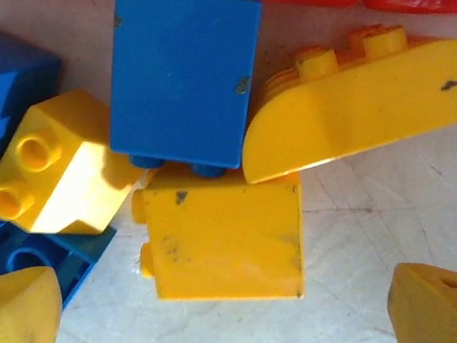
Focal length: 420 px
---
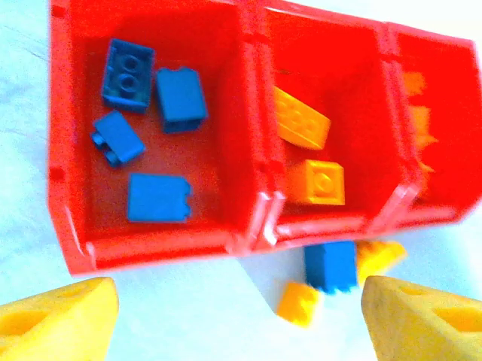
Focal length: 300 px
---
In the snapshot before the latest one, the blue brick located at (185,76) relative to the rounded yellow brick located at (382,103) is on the left.
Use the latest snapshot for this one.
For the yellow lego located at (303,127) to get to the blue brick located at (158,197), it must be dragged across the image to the left.
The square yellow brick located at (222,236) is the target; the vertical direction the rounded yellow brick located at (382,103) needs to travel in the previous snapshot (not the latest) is down.
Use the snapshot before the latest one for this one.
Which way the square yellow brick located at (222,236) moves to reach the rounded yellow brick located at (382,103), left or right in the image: right.
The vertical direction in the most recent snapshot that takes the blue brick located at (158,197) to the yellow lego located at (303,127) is up.
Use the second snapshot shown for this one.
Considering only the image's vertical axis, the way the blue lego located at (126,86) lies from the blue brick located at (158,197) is up.
